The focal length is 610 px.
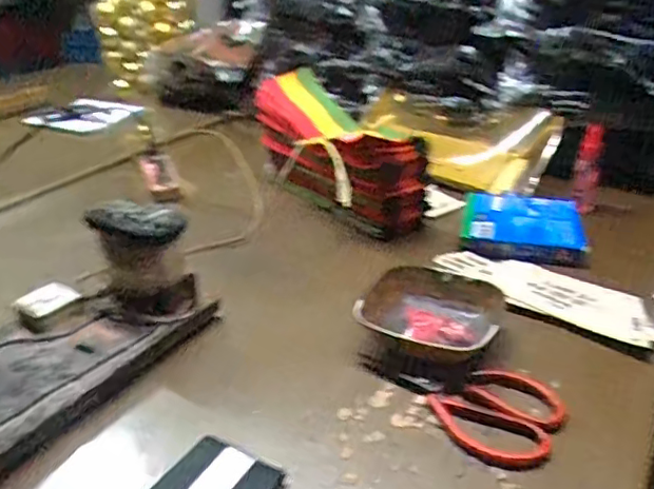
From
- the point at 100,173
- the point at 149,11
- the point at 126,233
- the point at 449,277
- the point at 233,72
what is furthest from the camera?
the point at 149,11

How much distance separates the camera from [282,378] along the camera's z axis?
1.884 feet

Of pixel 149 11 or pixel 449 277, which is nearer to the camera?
pixel 449 277

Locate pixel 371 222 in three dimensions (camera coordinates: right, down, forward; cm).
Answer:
(6.0, -2.9, 82.1)

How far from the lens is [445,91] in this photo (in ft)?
3.572

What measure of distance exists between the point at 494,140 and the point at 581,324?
45.5cm

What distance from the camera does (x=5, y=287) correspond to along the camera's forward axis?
82.8 cm

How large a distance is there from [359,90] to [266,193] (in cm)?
44.2

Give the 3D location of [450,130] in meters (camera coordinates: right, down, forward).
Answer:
(0.219, -0.202, 1.084)

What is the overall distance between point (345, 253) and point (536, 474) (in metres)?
0.406

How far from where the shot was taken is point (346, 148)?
0.781 m

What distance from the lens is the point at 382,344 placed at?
580 millimetres

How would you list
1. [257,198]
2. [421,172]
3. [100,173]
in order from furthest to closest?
[100,173]
[257,198]
[421,172]

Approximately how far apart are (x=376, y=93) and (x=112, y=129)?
0.591 m

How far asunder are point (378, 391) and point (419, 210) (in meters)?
0.312

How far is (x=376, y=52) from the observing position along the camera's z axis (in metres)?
1.122

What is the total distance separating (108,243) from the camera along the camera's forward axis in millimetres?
597

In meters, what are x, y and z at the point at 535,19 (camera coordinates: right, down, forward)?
(0.288, -0.311, 0.848)

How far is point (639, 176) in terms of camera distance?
3.010 feet

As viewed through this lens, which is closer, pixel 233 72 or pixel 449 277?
pixel 449 277

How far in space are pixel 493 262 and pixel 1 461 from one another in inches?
21.09

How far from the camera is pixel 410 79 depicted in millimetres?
1130

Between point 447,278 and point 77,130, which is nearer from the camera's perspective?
point 447,278
